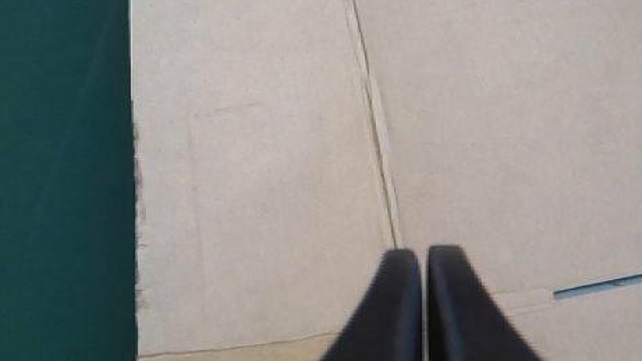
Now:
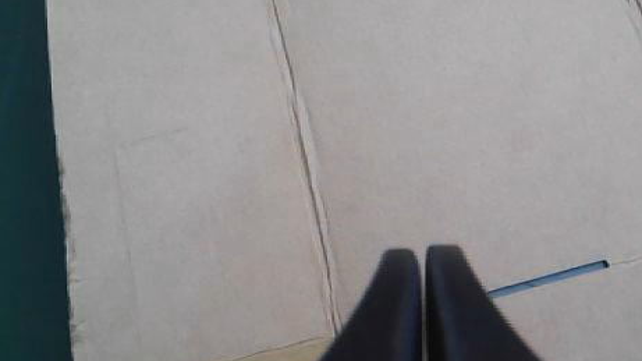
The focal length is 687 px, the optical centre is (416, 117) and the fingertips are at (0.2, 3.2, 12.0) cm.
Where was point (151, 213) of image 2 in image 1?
[221, 184]
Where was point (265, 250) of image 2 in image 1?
[333, 229]
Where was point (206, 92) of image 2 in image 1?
[281, 69]
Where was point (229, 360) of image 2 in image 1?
[293, 339]
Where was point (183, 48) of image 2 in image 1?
[260, 23]
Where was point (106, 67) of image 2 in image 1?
[184, 38]
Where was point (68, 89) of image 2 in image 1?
[147, 57]
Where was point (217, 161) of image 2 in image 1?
[289, 137]
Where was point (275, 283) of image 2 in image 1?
[342, 264]
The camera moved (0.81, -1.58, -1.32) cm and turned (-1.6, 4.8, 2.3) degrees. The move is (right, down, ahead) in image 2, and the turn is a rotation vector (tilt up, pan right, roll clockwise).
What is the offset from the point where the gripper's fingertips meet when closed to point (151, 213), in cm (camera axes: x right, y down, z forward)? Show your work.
Match in image 1: (221, 184)
Lens distortion: small
Without the rotation = (221, 184) rotated by (1.6, -4.8, -2.3) degrees = (160, 175)
Disparity in y = 175 − 213 = -38 px
Pixels from centre = 175 − 117 = 58 px
Depth = (focal length × move down − pixels from centre × move ahead) ÷ disparity = (687 × (-1.58) − 58 × (-1.32)) ÷ (-38) = (-1085.46 − (-76.56)) ÷ (-38) = -1008.9 ÷ (-38) = 26.6 cm
Right of the camera = (x − centre x) × depth ÷ focal length = (151 − 416) × 26.6 ÷ 687 = -10.3 cm
Down from the camera = (y − centre y) × depth ÷ focal length = (213 − 117) × 26.6 ÷ 687 = 3.7 cm
Offset = (right, down, depth) − fingertips = (-10.3, 3.7, 26.6) − (0.2, 3.2, 12.0) = (-10.5, 0.5, 14.6) cm
Between the fingers? no
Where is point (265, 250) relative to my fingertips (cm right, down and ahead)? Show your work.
Match in image 1: (333, 229)
Lens distortion: small
Without the rotation = (333, 229) rotated by (1.6, -4.8, -2.3) degrees = (279, 215)
Disparity in y = 215 − 250 = -35 px
Pixels from centre = 215 − 117 = 98 px
Depth = (focal length × move down − pixels from centre × move ahead) ÷ disparity = (687 × (-1.58) − 98 × (-1.32)) ÷ (-35) = (-1085.46 − (-129.36)) ÷ (-35) = -956.1 ÷ (-35) = 27.3 cm
Right of the camera = (x − centre x) × depth ÷ focal length = (265 − 416) × 27.3 ÷ 687 = -6.0 cm
Down from the camera = (y − centre y) × depth ÷ focal length = (250 − 117) × 27.3 ÷ 687 = 5.3 cm
Offset = (right, down, depth) − fingertips = (-6.0, 5.3, 27.3) − (0.2, 3.2, 12.0) = (-6.2, 2.1, 15.3) cm
Between the fingers? no
